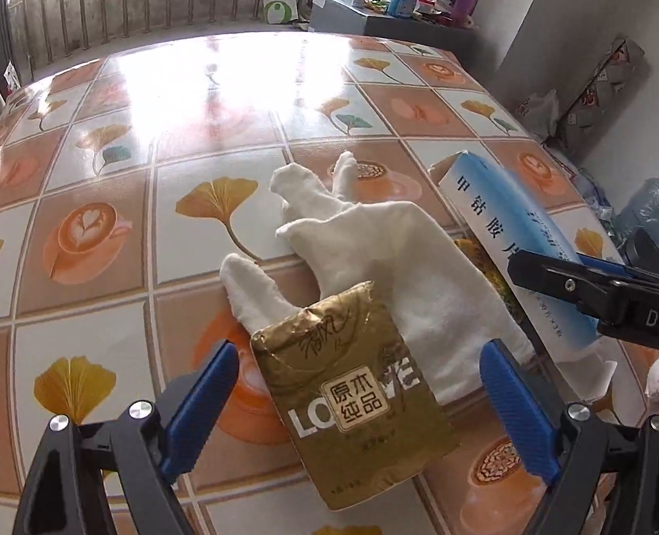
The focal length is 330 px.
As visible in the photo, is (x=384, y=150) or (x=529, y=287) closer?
(x=529, y=287)

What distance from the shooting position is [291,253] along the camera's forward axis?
176mm

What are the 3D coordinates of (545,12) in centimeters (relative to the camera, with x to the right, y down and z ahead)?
(83.3, -101.8, 76.1)

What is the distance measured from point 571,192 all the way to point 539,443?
1.036ft

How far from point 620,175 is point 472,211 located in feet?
5.425

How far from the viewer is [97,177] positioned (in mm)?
182

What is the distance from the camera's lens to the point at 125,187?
18.1 centimetres

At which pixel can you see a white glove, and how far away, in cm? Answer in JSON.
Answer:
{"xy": [393, 252], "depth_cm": 15.4}

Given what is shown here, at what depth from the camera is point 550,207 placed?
0.244m

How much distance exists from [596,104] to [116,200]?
1.722 metres

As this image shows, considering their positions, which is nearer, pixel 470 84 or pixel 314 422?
pixel 314 422

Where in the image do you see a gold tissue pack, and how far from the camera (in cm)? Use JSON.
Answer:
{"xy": [356, 379], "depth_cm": 11.0}

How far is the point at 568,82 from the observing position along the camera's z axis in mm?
1095

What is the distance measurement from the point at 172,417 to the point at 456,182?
183 mm

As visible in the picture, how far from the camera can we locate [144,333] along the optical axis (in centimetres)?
13.7

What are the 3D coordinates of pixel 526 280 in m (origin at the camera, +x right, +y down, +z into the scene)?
(0.096, 0.007, 0.139)

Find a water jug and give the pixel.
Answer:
(657, 210)

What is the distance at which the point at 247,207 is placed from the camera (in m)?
0.188

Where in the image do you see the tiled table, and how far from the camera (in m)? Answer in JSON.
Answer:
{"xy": [92, 231], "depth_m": 0.160}

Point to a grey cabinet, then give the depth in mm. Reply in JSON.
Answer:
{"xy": [381, 20], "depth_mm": 774}

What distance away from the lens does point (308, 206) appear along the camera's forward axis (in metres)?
0.165

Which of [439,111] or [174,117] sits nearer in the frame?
[174,117]
